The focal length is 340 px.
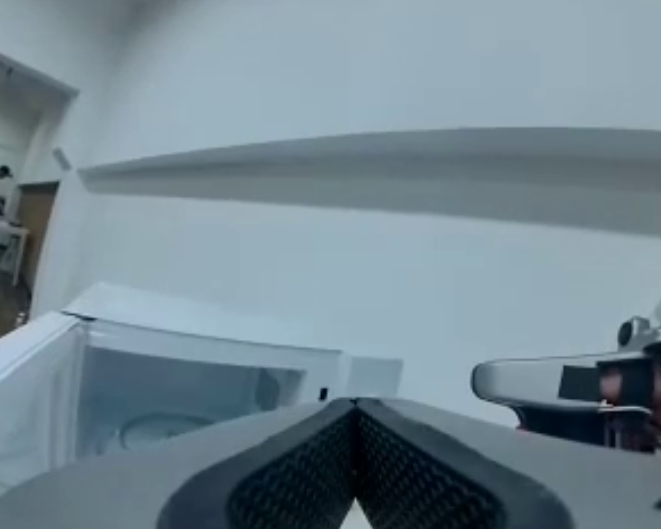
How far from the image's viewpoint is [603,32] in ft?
1.517

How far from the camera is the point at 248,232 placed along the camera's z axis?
1.108m

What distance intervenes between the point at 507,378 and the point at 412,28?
846mm

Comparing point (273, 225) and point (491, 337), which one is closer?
point (491, 337)

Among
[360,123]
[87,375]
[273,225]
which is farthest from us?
[273,225]

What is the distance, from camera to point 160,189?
156.4 centimetres

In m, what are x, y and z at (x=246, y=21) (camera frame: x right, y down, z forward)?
(-0.355, -0.979, 1.180)

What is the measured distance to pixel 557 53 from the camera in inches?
20.25

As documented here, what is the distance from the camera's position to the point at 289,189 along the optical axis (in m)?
1.031

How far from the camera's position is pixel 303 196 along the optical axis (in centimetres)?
99.0

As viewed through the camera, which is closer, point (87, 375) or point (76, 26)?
point (87, 375)

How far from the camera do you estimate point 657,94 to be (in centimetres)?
40.5

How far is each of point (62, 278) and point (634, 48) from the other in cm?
340.4

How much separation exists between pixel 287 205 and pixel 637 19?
38.93 inches

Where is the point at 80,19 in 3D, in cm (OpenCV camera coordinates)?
(-203.4, -189.6, 200.6)

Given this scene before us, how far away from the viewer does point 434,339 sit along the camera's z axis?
0.697 m

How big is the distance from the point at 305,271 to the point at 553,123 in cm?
68.4

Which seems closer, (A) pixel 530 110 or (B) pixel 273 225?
(A) pixel 530 110

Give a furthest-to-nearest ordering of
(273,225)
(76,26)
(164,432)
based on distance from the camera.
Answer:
(76,26) > (273,225) > (164,432)

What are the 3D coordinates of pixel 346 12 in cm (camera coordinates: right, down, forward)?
(3.9, -74.3, 85.6)

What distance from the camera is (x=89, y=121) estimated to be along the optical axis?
2351 mm

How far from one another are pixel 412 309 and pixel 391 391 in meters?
0.287

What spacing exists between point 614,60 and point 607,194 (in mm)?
259
